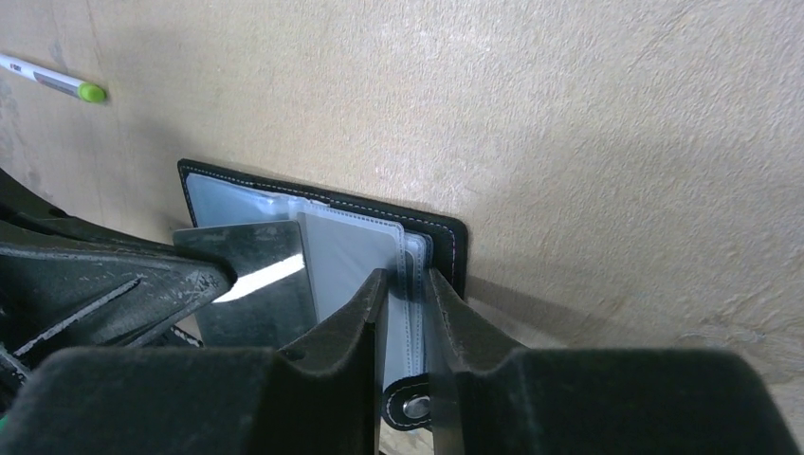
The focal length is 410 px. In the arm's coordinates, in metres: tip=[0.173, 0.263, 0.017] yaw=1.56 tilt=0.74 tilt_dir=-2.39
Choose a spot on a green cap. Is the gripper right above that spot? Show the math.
Green cap: at (90, 92)
Spot straight below the gripper: (409, 273)
Error right in the picture: about -0.201 m
Error up in the picture: about 0.059 m
Picture right, in the arm's axes = (cos(yaw), sin(yaw)) = (cos(1.56), sin(1.56)) = (0.011, 1.000)
Picture up, in the arm's axes = (-sin(yaw), cos(yaw)) = (-1.000, 0.011)
Move = error right * picture right + error up * picture up = -0.201 * (0.011, 1.000) + 0.059 * (-1.000, 0.011) = (-0.061, -0.200) m
Goal = tip + move = (0.173, 0.263) + (-0.061, -0.200) = (0.112, 0.063) m
Distance to move = sqrt((-0.061)^2 + (-0.200)^2) = 0.209 m
Lined up (within 0.02 m)? 0.209 >= 0.02, so no
